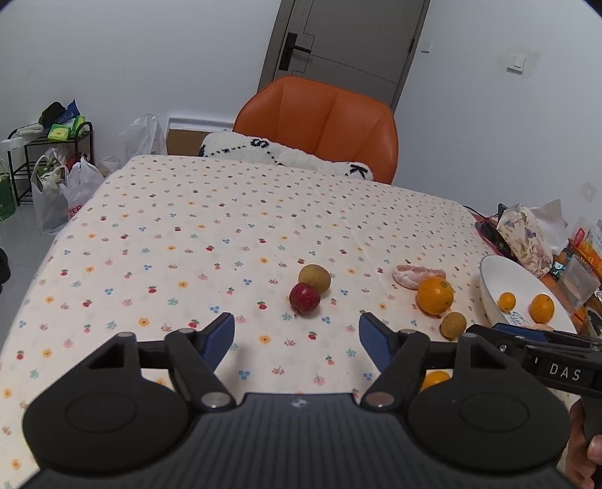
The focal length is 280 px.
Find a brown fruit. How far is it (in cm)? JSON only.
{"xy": [315, 278], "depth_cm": 23.0}
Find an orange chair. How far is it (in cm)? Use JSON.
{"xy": [319, 123], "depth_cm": 78.0}
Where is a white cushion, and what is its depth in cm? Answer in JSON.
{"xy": [285, 154], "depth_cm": 71.4}
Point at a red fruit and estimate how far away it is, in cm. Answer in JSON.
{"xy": [305, 296], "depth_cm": 21.1}
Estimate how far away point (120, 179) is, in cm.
31.7
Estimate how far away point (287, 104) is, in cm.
74.9
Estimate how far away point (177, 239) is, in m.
0.256
